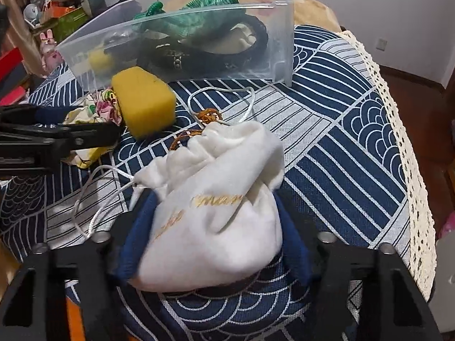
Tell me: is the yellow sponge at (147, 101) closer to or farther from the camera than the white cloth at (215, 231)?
farther
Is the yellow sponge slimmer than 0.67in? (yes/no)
no
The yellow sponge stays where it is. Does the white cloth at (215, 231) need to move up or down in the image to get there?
up
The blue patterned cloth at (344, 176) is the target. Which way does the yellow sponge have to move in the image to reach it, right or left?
right
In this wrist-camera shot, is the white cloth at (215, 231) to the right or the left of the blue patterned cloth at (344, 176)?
left
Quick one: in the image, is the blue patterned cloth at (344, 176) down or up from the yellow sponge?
down
